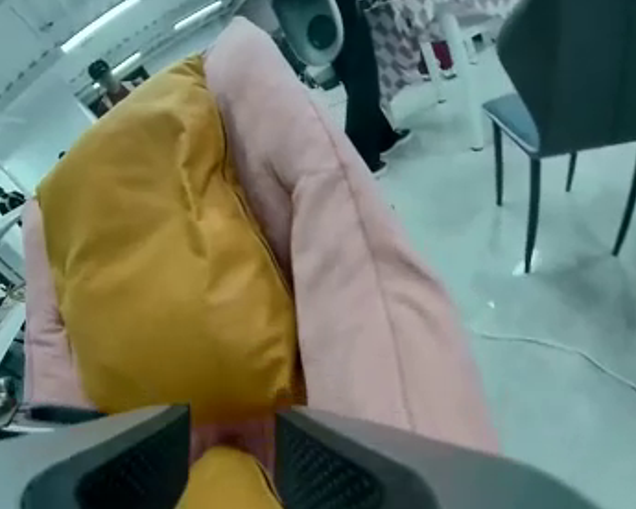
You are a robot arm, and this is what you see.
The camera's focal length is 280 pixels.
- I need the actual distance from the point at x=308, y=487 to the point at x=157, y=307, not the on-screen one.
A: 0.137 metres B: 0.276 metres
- B: 0.276 metres
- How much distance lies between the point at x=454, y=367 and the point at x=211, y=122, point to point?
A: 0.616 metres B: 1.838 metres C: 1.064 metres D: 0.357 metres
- D: 0.357 metres
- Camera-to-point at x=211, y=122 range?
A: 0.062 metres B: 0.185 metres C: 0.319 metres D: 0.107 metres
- C: 0.319 metres
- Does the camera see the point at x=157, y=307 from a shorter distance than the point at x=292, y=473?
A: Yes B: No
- B: No
